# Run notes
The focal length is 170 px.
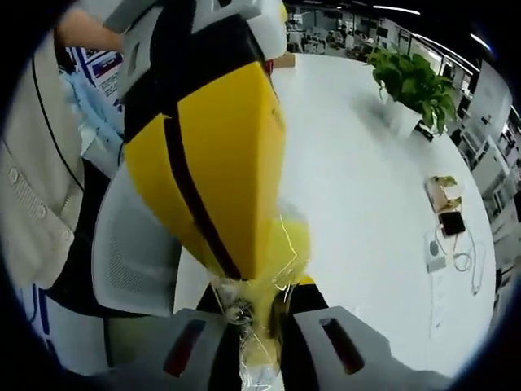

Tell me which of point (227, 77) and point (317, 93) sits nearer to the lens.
It's point (227, 77).
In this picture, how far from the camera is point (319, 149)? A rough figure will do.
It's roughly 44 centimeters from the lens.
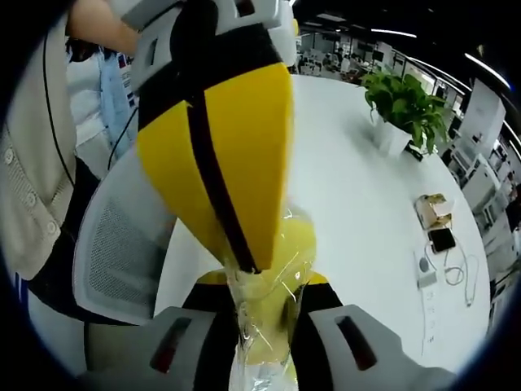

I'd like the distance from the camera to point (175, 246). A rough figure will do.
The depth is 31 centimeters.
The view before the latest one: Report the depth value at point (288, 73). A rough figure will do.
About 82 centimeters.
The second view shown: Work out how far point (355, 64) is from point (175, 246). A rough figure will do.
roughly 622 centimeters
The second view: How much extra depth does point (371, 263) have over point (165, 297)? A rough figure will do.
About 4 centimeters.
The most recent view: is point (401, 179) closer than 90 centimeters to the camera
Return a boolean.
True
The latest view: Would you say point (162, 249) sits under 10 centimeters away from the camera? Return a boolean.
False
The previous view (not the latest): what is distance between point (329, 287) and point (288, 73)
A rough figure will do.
About 104 centimeters apart.
